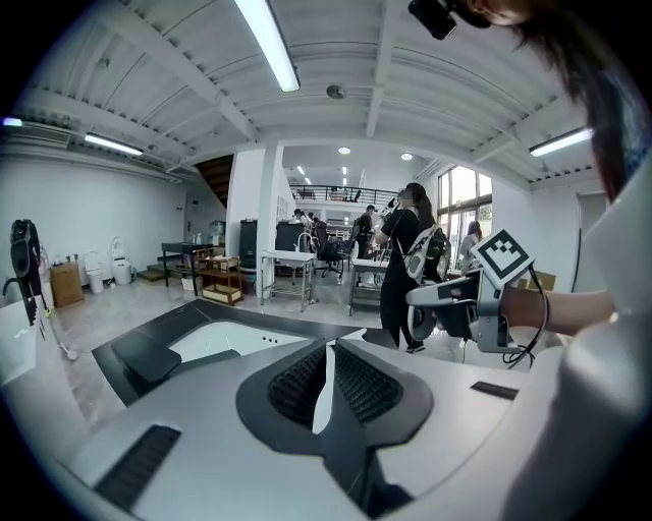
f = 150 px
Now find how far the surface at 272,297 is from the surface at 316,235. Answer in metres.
Close to 1.485 m.
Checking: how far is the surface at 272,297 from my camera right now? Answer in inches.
I'd estimate 99.8 in.
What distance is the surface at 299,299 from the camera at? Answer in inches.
Around 101.8 in.
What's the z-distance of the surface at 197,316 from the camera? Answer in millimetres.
467 mm.
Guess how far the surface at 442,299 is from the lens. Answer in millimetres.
Roughly 204 mm from the viewpoint.
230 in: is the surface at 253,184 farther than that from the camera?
no
